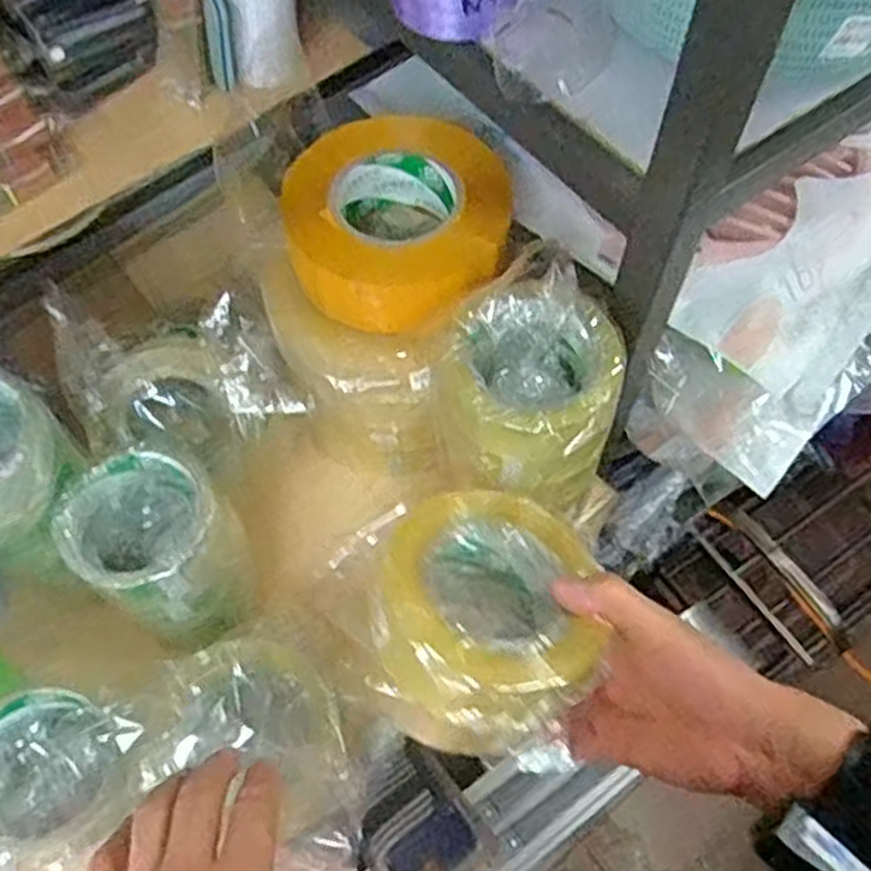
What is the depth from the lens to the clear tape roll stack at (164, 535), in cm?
53.2
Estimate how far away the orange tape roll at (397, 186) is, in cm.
55.0
